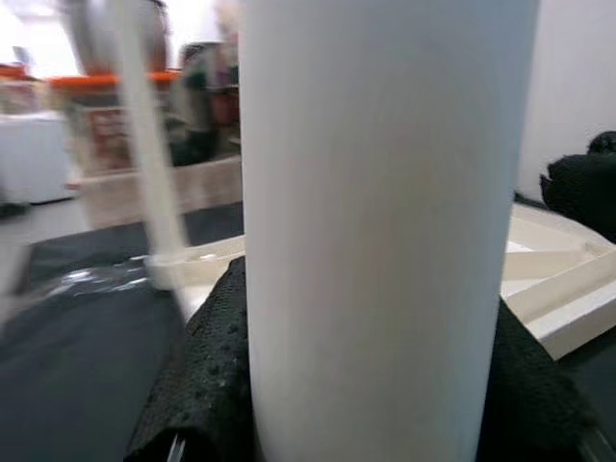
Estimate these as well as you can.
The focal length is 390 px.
### For this image, is the camera closer to pixel (246, 329) or not, when compared with pixel (157, 145)?
yes

### For this image, is the camera closer to pixel (569, 299) or not, when compared with pixel (478, 192)?
no

### For this image, is the camera closer to pixel (52, 330) or not, when compared with the leg seen at (380, 221)?
no

